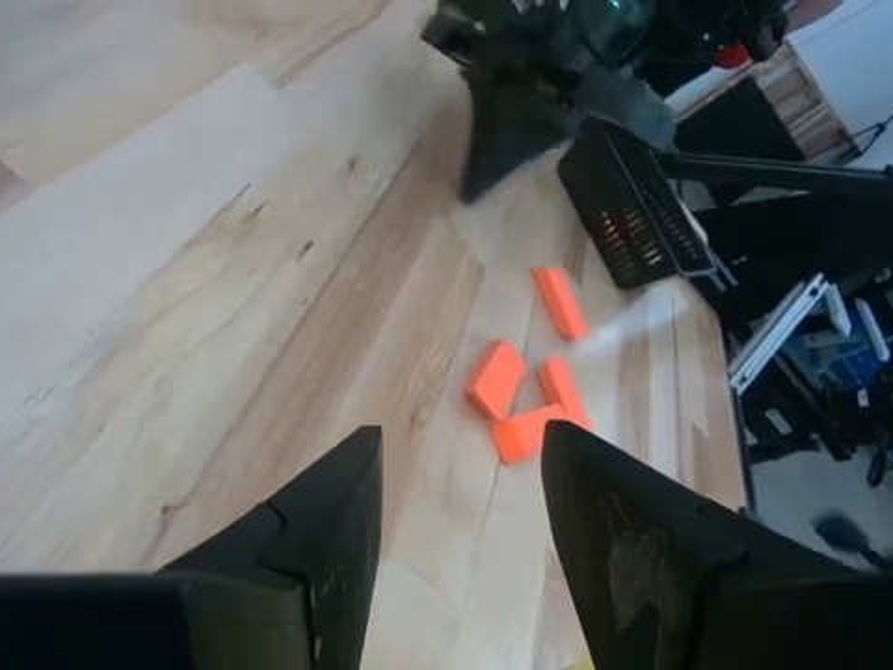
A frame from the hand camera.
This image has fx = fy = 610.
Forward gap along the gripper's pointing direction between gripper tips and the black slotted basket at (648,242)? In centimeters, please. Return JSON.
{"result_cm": 39.1}
